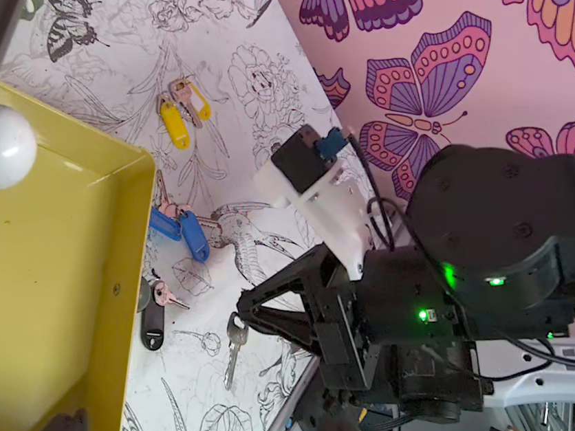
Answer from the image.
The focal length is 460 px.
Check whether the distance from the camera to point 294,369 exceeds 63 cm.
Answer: no
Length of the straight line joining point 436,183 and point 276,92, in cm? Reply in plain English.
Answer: The straight-line distance between point 436,183 and point 276,92 is 39.5 cm.
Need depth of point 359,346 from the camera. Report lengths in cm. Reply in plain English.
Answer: From the viewpoint of this photo, point 359,346 is 30.4 cm away.
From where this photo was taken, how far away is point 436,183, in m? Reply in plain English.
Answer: Along the camera's viewing axis, point 436,183 is 0.239 m out.
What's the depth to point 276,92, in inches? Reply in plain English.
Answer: Relative to the camera, point 276,92 sits at a depth of 23.6 in.
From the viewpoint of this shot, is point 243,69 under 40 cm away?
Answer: no
